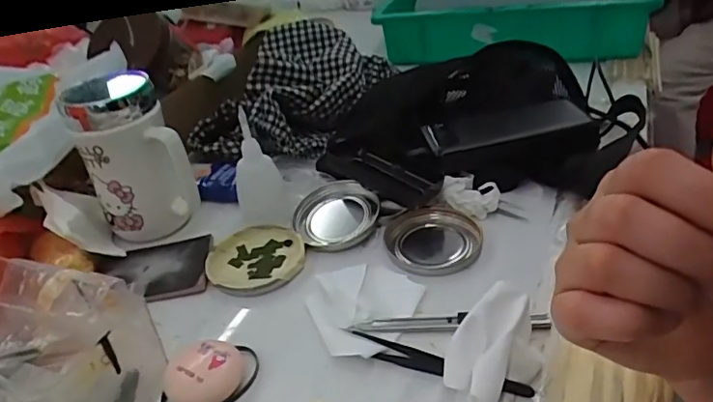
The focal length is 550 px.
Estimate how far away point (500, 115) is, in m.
0.515
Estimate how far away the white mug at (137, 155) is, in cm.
47.9
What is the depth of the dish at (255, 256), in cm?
45.7
